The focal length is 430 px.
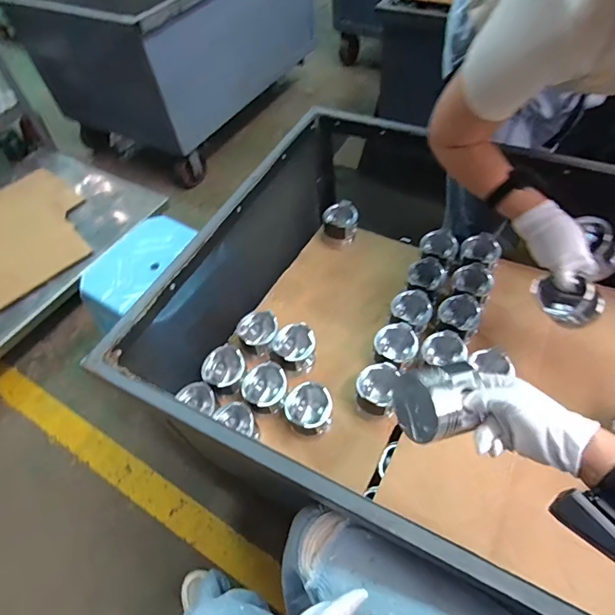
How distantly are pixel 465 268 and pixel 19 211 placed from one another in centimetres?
152.2

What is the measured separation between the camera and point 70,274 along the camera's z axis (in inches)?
54.10

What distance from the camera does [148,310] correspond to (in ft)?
2.246

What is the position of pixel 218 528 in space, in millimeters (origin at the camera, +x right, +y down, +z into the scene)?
(-220, 549, 1068)

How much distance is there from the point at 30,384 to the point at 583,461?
148.8 centimetres

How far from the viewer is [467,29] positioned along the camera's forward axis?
0.746 m

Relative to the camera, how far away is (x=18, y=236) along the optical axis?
1500mm

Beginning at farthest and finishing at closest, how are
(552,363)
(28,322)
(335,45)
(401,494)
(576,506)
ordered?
(335,45), (28,322), (552,363), (401,494), (576,506)

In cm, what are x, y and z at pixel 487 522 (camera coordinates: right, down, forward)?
(30.2, 35.9, 71.9)

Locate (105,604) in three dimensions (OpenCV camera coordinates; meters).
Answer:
(-0.474, 0.697, 1.010)

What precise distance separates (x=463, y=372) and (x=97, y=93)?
182.3 centimetres

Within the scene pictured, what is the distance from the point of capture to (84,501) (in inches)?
45.85

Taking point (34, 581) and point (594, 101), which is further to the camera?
point (34, 581)

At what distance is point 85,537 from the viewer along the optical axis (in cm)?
109.3

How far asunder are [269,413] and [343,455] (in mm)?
167

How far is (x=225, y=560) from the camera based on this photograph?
1.008m

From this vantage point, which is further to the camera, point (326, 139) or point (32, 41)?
point (32, 41)

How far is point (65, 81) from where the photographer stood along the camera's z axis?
1752 mm

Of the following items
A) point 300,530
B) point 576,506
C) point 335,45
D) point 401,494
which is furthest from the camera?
point 335,45

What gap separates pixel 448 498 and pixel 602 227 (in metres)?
0.512

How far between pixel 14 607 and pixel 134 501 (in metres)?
0.306

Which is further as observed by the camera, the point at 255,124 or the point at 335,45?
the point at 335,45

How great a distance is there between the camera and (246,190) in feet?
2.725
